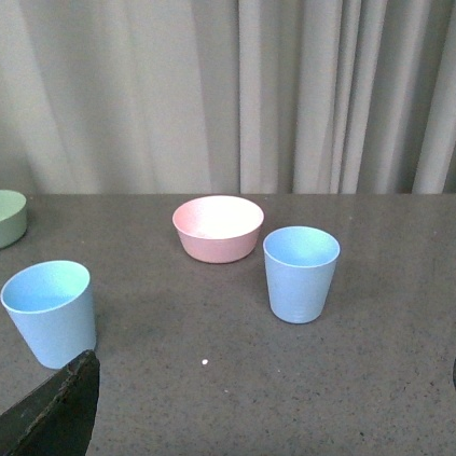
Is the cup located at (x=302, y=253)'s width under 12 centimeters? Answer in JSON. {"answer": true}
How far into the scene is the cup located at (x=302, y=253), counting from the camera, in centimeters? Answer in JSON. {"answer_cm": 47.8}
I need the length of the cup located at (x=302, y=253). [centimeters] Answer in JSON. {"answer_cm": 10.5}
